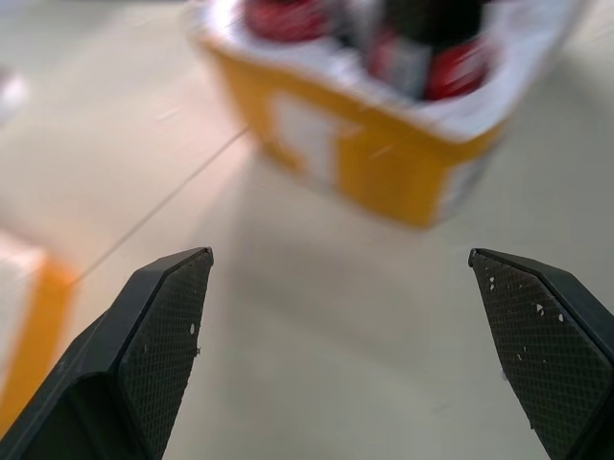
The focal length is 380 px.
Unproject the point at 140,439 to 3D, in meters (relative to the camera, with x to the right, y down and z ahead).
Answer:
(-0.027, 0.034, 0.061)

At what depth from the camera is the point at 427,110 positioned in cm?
15.5

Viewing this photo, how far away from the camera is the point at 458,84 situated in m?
0.160

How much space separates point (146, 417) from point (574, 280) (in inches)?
3.28

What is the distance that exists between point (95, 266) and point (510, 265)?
0.244 meters

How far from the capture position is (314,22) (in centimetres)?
18.6

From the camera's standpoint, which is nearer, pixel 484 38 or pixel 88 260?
pixel 484 38

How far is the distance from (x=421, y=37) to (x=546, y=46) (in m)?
0.061

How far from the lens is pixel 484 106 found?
15.6 centimetres

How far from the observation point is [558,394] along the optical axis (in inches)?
2.64

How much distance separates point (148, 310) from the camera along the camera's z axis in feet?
0.219

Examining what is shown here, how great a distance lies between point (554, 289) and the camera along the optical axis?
71mm

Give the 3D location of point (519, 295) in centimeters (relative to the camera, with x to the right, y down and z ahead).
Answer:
(4.5, 1.4, 8.0)

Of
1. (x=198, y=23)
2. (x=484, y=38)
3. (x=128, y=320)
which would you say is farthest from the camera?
(x=198, y=23)

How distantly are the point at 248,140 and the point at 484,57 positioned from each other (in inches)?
6.68

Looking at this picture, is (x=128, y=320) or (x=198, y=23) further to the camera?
(x=198, y=23)

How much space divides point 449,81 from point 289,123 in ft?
0.295

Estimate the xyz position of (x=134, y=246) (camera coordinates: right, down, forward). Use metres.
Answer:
(-0.114, 0.010, 0.249)

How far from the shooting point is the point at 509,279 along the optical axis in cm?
8.4

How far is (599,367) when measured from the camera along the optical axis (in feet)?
0.193

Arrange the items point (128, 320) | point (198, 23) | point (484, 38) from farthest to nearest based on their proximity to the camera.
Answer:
point (198, 23), point (484, 38), point (128, 320)

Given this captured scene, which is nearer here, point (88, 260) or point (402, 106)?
point (402, 106)
